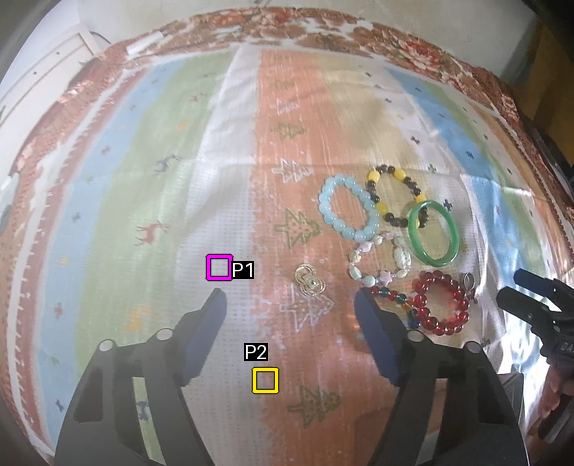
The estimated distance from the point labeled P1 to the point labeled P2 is 95 mm.
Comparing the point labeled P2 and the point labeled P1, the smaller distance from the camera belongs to the point labeled P2.
